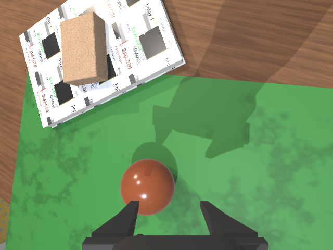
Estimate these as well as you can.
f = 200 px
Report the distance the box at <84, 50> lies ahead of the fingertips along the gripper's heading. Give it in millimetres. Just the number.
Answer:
81
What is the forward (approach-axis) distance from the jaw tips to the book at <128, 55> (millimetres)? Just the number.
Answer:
86
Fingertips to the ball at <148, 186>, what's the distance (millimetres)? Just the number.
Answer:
35
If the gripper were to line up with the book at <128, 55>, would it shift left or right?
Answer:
left
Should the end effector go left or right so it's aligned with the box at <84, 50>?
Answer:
left
